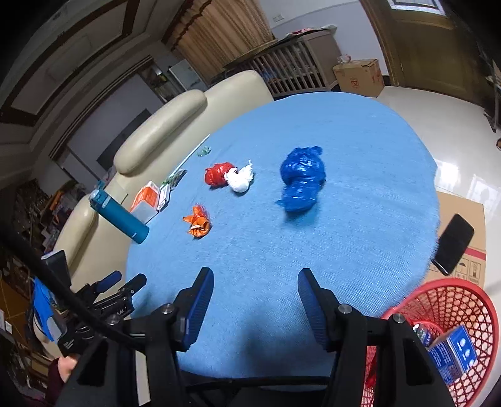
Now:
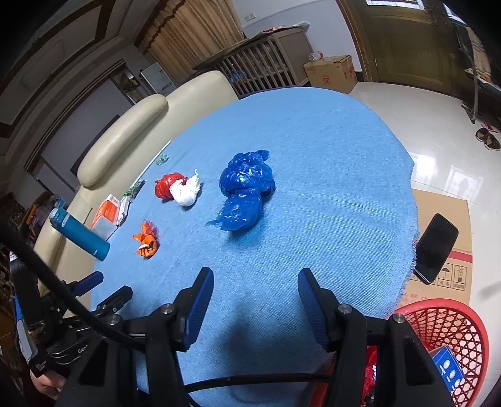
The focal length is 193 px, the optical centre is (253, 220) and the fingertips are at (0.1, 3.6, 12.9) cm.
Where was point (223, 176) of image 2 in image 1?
[284, 165]
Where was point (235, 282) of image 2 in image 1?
[294, 255]
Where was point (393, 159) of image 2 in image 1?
[420, 161]
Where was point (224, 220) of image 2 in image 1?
[291, 200]
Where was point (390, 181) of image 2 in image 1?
[418, 178]
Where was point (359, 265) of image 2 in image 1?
[395, 241]
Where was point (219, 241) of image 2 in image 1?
[276, 222]
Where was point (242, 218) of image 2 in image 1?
[309, 198]
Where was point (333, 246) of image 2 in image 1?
[375, 226]
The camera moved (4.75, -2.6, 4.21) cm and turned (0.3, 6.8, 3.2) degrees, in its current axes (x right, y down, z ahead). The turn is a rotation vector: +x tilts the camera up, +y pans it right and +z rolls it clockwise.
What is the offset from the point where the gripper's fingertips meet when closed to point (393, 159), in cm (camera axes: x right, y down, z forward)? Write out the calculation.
In image 1: (420, 161)
Lens distortion: too large to triangulate
Estimated depth ≈ 20.2 cm
Right of the camera ≈ 19.0 cm
Down from the camera ≈ -8.2 cm
From the fingertips = (right, down, depth) - fingertips = (19.0, -8.2, 20.2) - (0.1, 3.6, 12.9) = (18.9, -11.8, 7.3) cm
Would closing now pinch that exact spot? no
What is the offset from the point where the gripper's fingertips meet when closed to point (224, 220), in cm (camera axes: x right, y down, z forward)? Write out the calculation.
In image 1: (291, 200)
Lens distortion: small
Corrected for the turn = (291, 200) rotated by (-0.3, -6.8, -3.2) degrees = (267, 200)
Shift in x = 267 - 224 = 43 px
Pixels from centre = 267 - 253 = 14 px
Depth = (focal length · move right - pixels from centre · move ahead) / shift = (193 · 4.75 - 14 · 4.21) / 43 = (916.75 - 58.94) / 43 = 857.81 / 43 = 19.9 cm
Right of the camera = (x - centre x) · depth / focal length = (224 - 253) · 19.9 / 193 = -3.0 cm
Down from the camera = (y - centre y) · depth / focal length = (220 - 220) · 19.9 / 193 = 0.0 cm
From the fingertips = (right, down, depth) - fingertips = (-3.0, 0.0, 19.9) - (0.1, 3.6, 12.9) = (-3.1, -3.6, 7.0) cm
Would closing now pinch that exact spot? no
